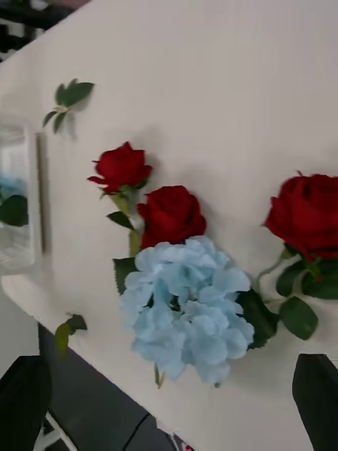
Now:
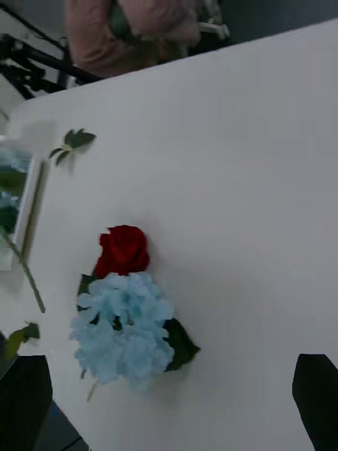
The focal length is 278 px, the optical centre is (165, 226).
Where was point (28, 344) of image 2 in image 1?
[77, 336]
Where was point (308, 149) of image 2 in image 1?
out of view
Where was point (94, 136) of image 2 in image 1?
[92, 85]
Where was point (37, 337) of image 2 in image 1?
[84, 328]
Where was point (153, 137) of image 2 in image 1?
[172, 60]
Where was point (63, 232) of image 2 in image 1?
[84, 210]
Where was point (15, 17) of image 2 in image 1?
out of view
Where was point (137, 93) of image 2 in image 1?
[136, 6]
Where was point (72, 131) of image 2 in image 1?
[62, 86]
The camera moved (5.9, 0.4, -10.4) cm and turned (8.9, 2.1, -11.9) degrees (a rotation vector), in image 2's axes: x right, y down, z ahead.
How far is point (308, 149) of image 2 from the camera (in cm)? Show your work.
Match in image 1: out of view, so can't triangulate
Depth by eye ≈ 33.4 cm
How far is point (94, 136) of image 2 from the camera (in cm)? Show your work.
Match in image 1: (92, 85)
Lens distortion: small
With the camera's turn undone = (92, 85) rotated by (-8.9, -2.1, 11.9) degrees = (111, 123)
Shift in x = 111 - 94 = 17 px
Pixels from centre = 111 - 165 = -54 px
Depth = (focal length * move right - pixels from centre * move ahead) / shift = (278 * 5.9 - (-54) * (-10.4)) / 17 = (1640.2 - 561.6) / 17 = 1078.6 / 17 = 63.4 cm
